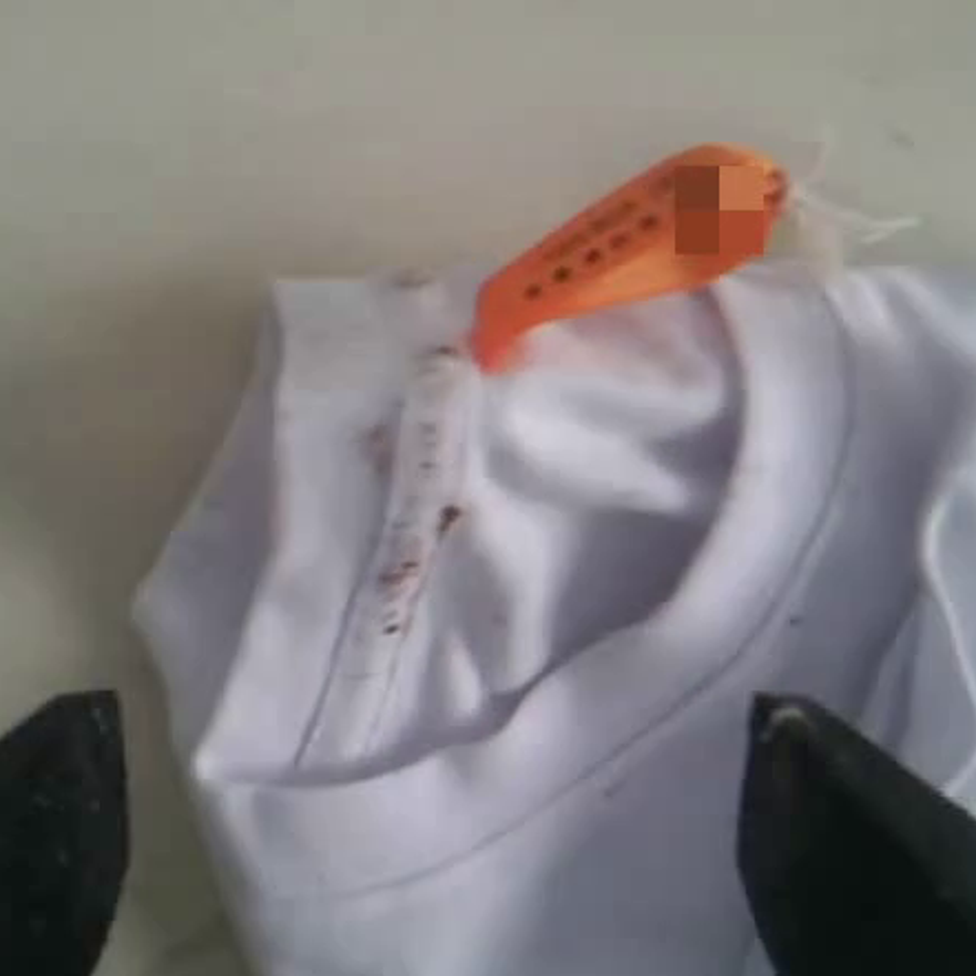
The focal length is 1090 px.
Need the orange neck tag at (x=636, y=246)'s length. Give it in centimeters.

My estimate is 4.9cm.

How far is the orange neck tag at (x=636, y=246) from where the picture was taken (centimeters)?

Roughly 15.1cm.

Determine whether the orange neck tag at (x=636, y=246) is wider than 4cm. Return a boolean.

false

